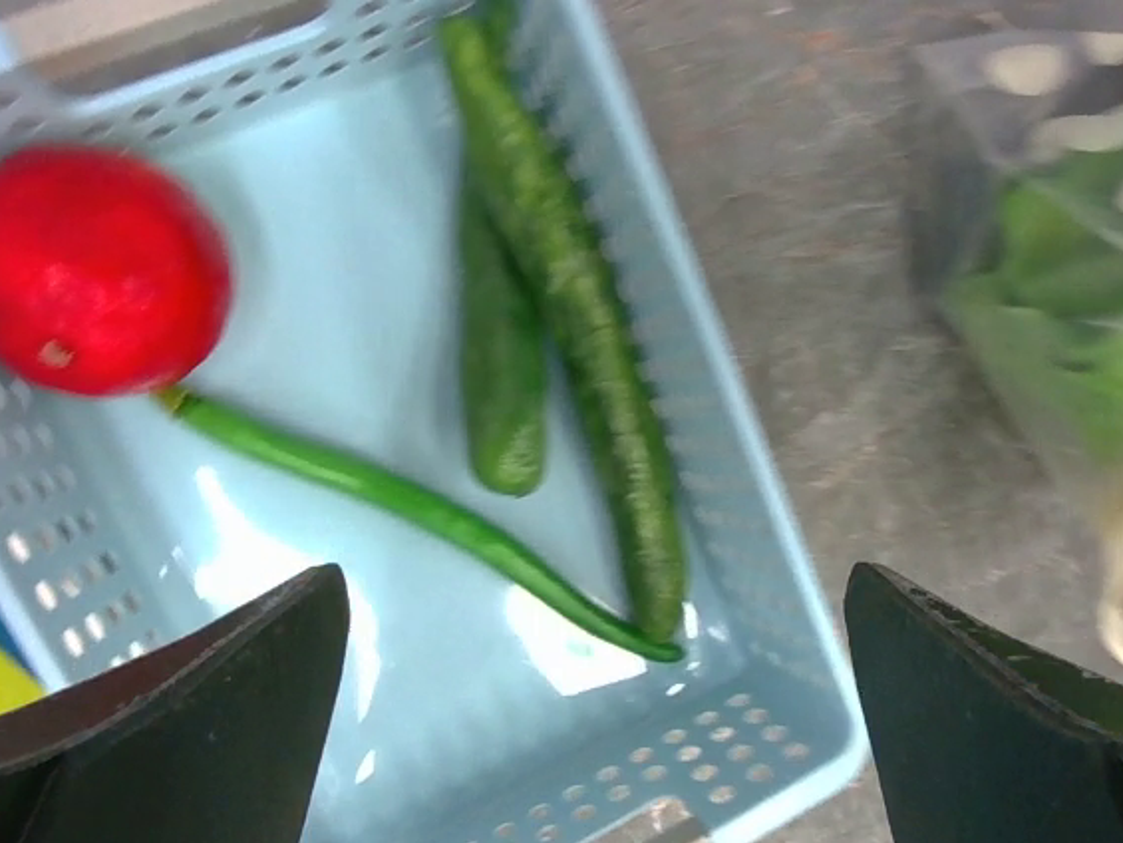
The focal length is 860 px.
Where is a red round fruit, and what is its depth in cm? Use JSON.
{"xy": [94, 273], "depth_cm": 23.1}
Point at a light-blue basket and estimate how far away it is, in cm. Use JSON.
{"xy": [515, 736], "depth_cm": 33.8}
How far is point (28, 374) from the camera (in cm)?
24.1
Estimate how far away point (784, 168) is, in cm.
35.2
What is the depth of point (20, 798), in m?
0.07
